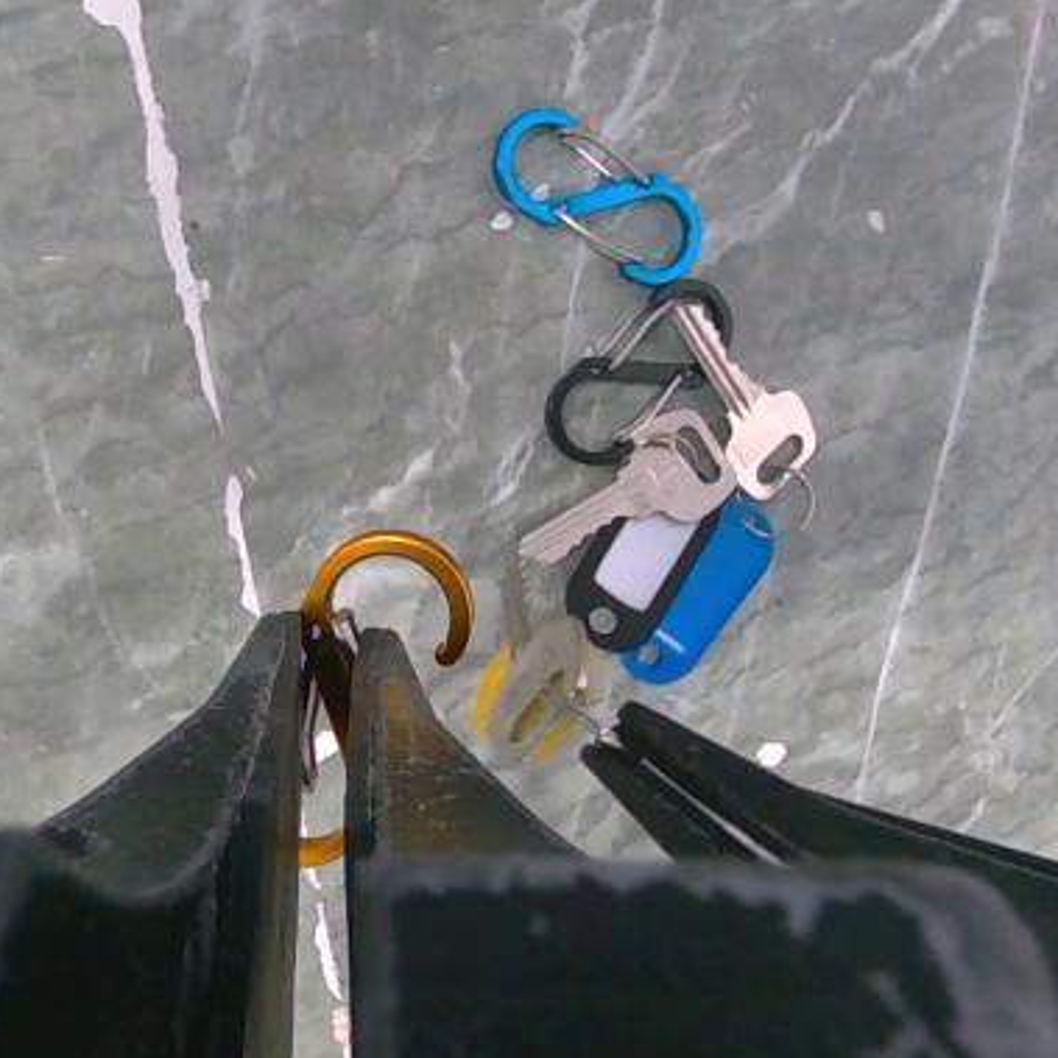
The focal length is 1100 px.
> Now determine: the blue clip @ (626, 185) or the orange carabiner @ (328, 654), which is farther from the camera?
The blue clip is deeper.
